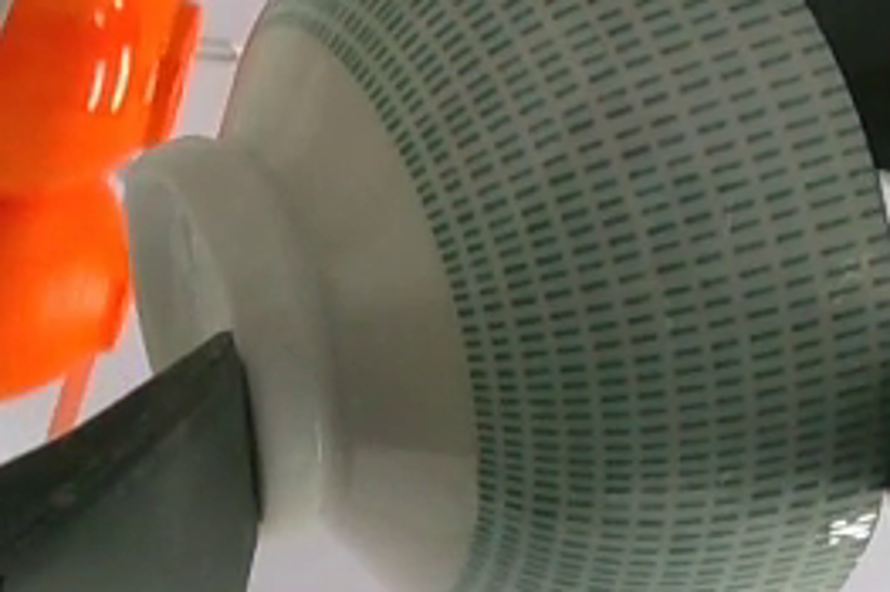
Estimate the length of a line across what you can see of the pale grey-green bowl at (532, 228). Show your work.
Physical size ≈ 8.6 cm
Opposite edges: (139, 313), (885, 223)
Size in the image = √((885 − 139)² + (313 − 223)²) = 751 px
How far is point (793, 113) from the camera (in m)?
0.133
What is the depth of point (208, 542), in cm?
12.0
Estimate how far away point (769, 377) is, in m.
0.132
